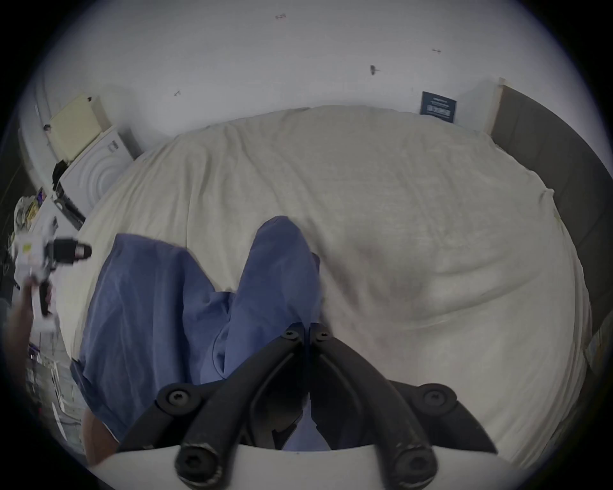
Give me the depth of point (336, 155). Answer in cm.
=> 33 centimetres
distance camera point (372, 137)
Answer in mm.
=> 376 millimetres
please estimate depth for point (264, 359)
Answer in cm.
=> 7 centimetres
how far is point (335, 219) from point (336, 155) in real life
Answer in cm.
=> 18 centimetres
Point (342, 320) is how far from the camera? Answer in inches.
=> 7 inches
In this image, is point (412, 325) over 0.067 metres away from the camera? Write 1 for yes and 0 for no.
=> 1
